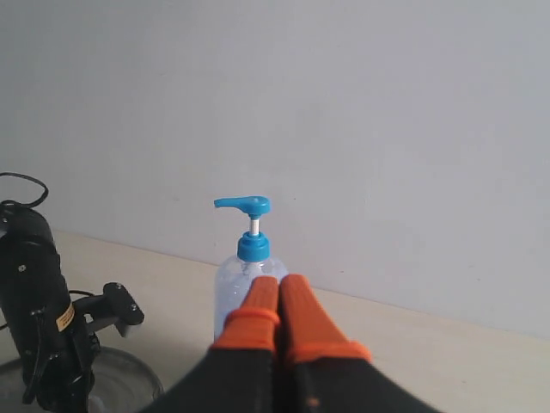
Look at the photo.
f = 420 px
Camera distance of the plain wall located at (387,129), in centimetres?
62.9
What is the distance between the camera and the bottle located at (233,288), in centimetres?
45.8
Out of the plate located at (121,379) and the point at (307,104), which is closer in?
plate located at (121,379)
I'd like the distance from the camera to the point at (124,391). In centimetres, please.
52.9
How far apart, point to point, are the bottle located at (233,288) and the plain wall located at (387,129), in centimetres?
33.6
